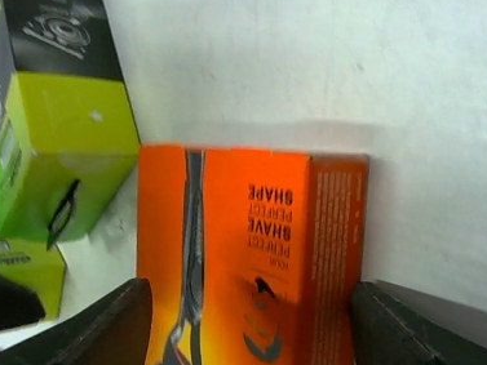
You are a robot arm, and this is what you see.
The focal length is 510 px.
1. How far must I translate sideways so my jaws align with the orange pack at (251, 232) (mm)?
right by 3
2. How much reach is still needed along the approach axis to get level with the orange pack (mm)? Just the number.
12
